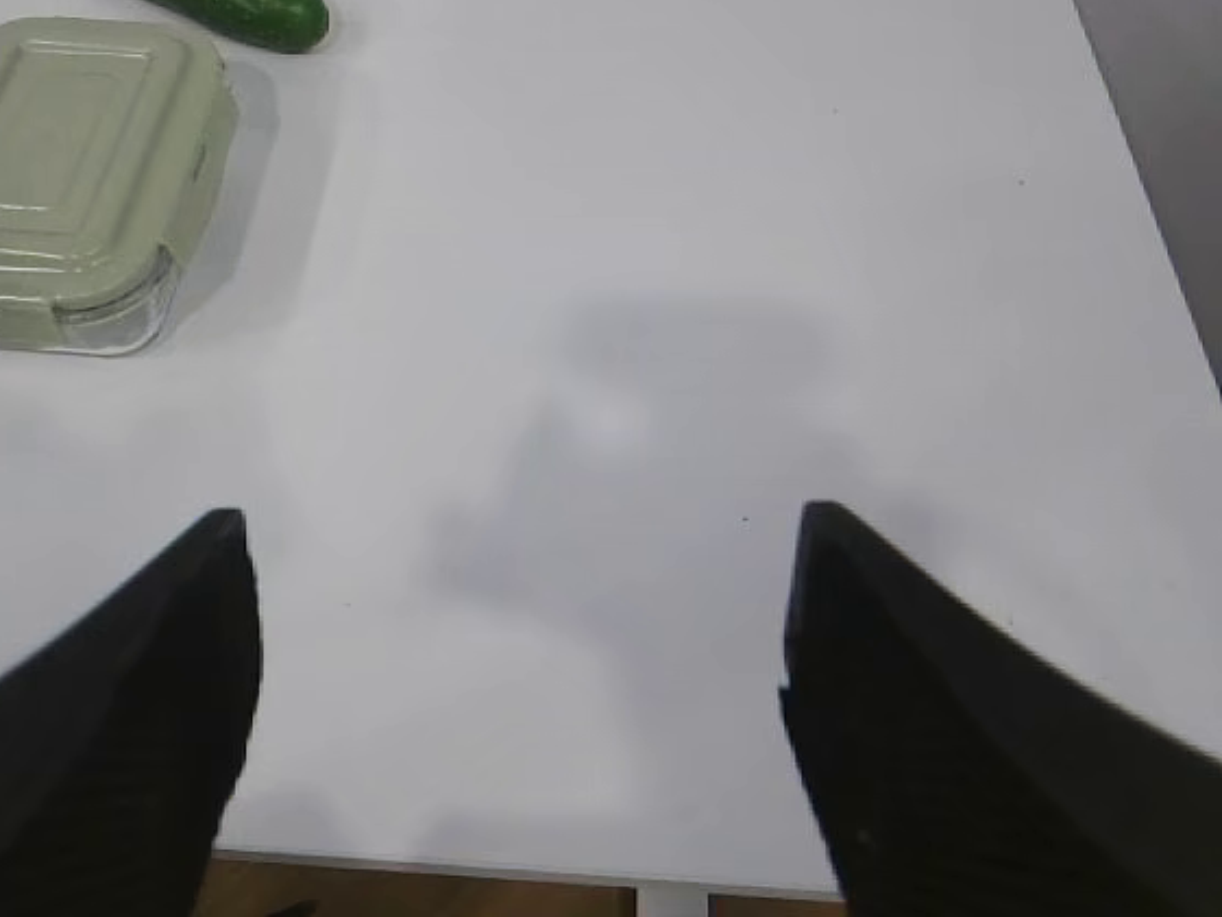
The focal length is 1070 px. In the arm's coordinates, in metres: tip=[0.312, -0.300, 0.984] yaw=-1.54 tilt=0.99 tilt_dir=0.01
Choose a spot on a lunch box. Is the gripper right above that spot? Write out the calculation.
Lunch box: pixel (42, 177)
Spot straight below the gripper: (482, 863)
Offset right in the picture ≈ -0.157 m
Offset up in the picture ≈ 0.216 m
Picture right, in the arm's axes = (cos(yaw), sin(yaw)) = (cos(-1.54), sin(-1.54)) = (0.031, -1.000)
Picture up, in the arm's axes = (-sin(yaw), cos(yaw)) = (1.000, 0.031)
Move = offset right * picture right + offset up * picture up = -0.157 * (0.031, -1.000) + 0.216 * (1.000, 0.031) = (0.211, 0.164) m
New position = tip + move = (0.312, -0.300) + (0.211, 0.164) = (0.523, -0.136) m
Length of the move = sqrt(0.211^2 + 0.164^2) = 0.267 m
Lined up (within 0.02 m)? 0.267 >= 0.02, so no
